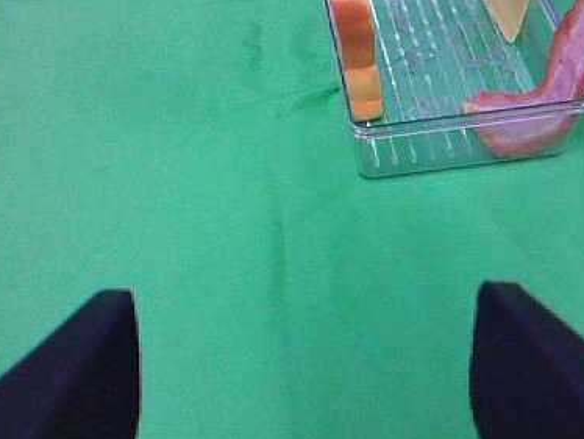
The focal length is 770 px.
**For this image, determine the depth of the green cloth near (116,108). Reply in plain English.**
Looking through the camera, the green cloth near (116,108) is about 49.1 centimetres away.

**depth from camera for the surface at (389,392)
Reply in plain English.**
The z-distance from the camera to the surface at (389,392) is 37.2 centimetres.

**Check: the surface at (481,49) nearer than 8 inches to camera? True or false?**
false

